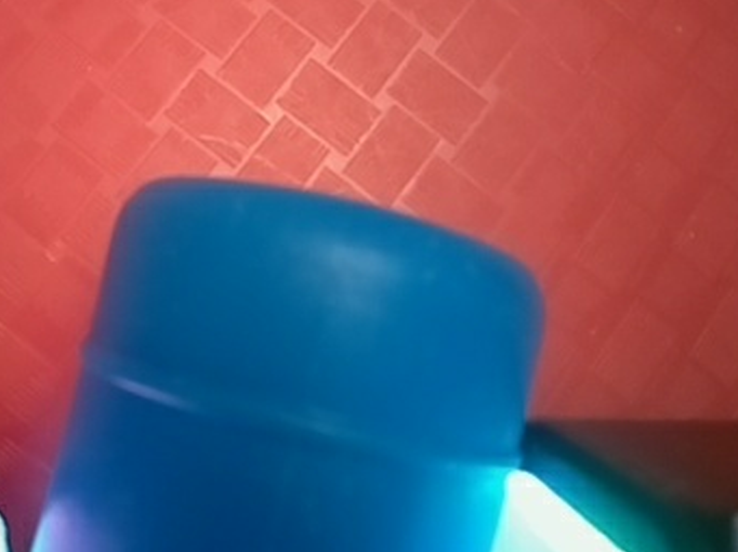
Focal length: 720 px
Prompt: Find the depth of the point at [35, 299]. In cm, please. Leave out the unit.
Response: 7.4

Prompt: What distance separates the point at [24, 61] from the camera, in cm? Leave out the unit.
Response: 7.4

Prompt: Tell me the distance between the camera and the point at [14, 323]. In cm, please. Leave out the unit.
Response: 7.3

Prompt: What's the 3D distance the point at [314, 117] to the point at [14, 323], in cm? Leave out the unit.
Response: 4.1

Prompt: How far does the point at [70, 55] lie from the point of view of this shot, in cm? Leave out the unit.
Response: 7.5

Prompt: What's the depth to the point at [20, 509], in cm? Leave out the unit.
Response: 7.2

